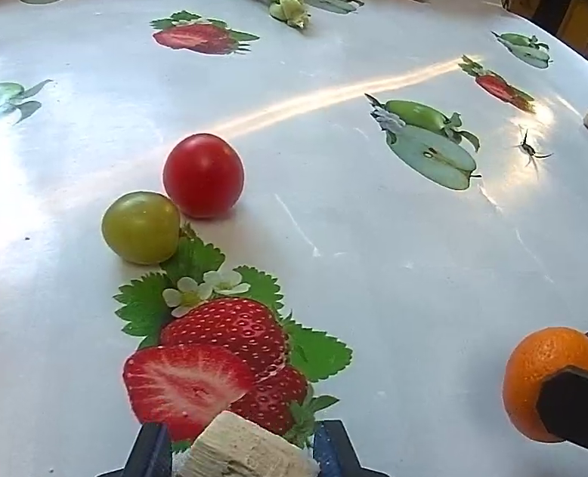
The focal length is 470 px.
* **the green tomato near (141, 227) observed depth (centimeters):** 15.0
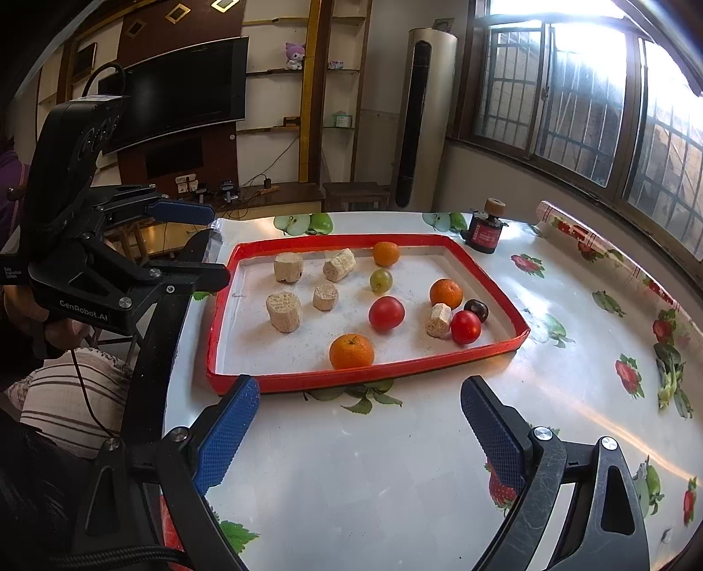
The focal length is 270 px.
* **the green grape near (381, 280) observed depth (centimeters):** 29.7
